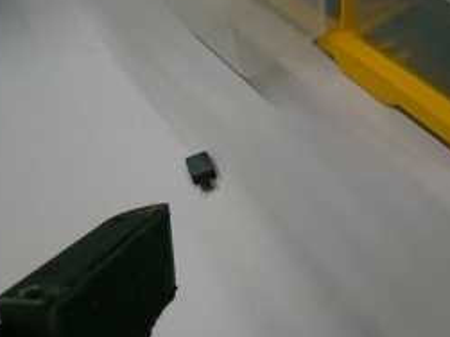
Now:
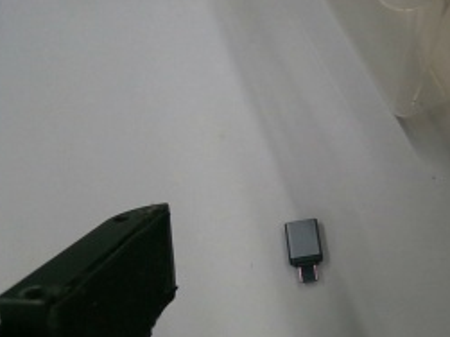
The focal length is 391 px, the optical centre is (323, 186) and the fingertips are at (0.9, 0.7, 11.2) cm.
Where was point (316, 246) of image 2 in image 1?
[208, 166]
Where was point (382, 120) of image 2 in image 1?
[240, 88]
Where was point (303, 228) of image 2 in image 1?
[198, 159]
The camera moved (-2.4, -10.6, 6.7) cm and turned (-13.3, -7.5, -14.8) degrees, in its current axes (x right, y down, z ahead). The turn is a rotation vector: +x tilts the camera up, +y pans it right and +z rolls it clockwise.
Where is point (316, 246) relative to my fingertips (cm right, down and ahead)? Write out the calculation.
In image 1: (208, 166)
Lens distortion: small
Corrected for the turn = (208, 166) rotated by (13.3, 7.5, 14.8) degrees = (278, 52)
Shift in y = 52 - 246 = -194 px
Pixels from centre = 52 - 186 = -134 px
Depth = (focal length × move down - pixels from centre × move ahead) / shift = (391 × (-10.6) - (-134) × 6.7) / (-194) = (-4144.6 - (-897.8)) / (-194) = -3246.8 / (-194) = 16.7 cm
Right of the camera = (x - centre x) × depth / focal length = (316 - 323) × 16.7 / 391 = -0.3 cm
Down from the camera = (y - centre y) × depth / focal length = (246 - 186) × 16.7 / 391 = 2.6 cm
Offset = (right, down, depth) - fingertips = (-0.3, 2.6, 16.7) - (0.9, 0.7, 11.2) = (-1.2, 1.9, 5.5) cm
Would closing now pinch that exact spot? no
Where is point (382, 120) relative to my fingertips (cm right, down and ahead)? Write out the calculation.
In image 1: (240, 88)
Lens distortion: small
Corrected for the turn = (240, 88) rotated by (13.3, 7.5, 14.8) degrees = (329, -27)
Shift in y = -27 - 120 = -147 px
Pixels from centre = -27 - 186 = -213 px
Depth = (focal length × move down - pixels from centre × move ahead) / shift = (391 × (-10.6) - (-213) × 6.7) / (-147) = (-4144.6 - (-1427.1)) / (-147) = -2717.5 / (-147) = 18.5 cm
Right of the camera = (x - centre x) × depth / focal length = (382 - 323) × 18.5 / 391 = 2.8 cm
Down from the camera = (y - centre y) × depth / focal length = (120 - 186) × 18.5 / 391 = -3.1 cm
Offset = (right, down, depth) - fingertips = (2.8, -3.1, 18.5) - (0.9, 0.7, 11.2) = (1.9, -3.8, 7.3) cm
Would closing now pinch that exact spot? no
